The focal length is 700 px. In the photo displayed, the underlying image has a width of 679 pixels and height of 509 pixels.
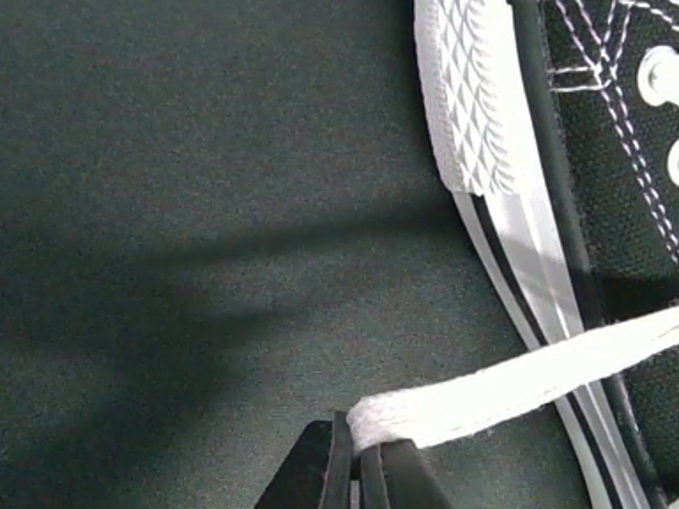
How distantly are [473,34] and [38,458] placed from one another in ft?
0.31

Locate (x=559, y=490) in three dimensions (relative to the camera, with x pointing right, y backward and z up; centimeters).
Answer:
(4.6, -14.7, -5.0)

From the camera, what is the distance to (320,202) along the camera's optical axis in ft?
0.40

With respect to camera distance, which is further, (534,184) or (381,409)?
(534,184)

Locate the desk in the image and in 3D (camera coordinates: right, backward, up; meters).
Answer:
(46, 53), at (-0.044, -0.102, 0.030)

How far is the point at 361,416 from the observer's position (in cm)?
9.1

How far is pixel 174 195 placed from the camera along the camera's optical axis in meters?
0.11

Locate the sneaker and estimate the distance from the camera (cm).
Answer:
[630, 212], 11.5 cm

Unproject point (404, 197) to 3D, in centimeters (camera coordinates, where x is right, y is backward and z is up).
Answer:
(1.2, -13.1, 1.1)

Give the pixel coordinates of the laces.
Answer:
(577, 364)

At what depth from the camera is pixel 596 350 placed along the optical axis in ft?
0.33

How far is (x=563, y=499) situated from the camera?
14.8cm

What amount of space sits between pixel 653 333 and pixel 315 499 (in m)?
0.06

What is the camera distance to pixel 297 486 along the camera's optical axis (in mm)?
71

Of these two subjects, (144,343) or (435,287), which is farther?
(435,287)

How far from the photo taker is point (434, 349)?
0.438ft

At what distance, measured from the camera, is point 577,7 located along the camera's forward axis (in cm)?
10.6

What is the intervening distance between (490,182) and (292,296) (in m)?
0.04
